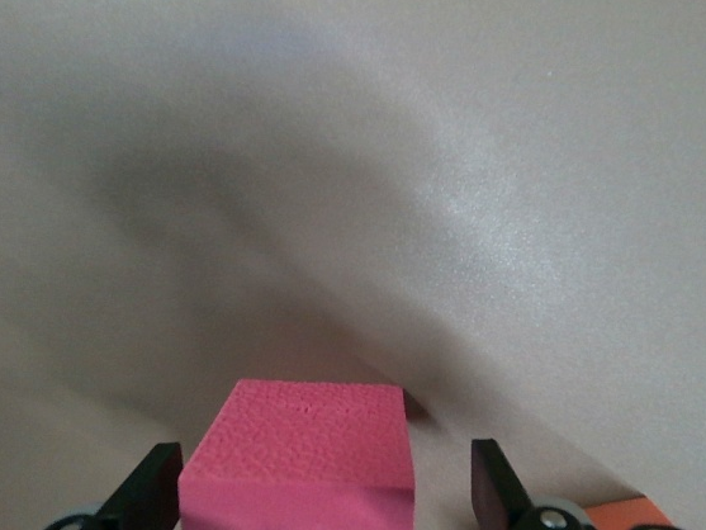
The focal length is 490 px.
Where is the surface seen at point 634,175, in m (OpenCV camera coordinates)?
(0.094, -0.030, 0.161)

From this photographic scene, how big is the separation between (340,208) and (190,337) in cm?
7.0

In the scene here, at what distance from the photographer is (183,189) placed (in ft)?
0.541

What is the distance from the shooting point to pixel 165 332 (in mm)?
174

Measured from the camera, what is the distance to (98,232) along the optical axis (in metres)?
0.168

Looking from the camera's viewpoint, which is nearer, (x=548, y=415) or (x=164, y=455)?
(x=164, y=455)

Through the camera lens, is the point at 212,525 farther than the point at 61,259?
No

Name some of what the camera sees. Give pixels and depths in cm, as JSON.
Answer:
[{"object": "red block", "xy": [294, 481], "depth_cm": 11.8}]

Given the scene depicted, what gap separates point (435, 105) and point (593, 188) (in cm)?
6.0

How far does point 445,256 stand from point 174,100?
10.3cm

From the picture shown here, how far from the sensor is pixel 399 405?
0.528 ft

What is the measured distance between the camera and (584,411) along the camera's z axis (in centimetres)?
17.6

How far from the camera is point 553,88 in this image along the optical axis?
15.7 centimetres

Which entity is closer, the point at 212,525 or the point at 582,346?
the point at 212,525

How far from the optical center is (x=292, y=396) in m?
0.163

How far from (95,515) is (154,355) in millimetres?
69

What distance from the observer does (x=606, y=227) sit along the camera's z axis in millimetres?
164

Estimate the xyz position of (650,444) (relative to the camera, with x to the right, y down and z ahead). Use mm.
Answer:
(110, 66, 178)
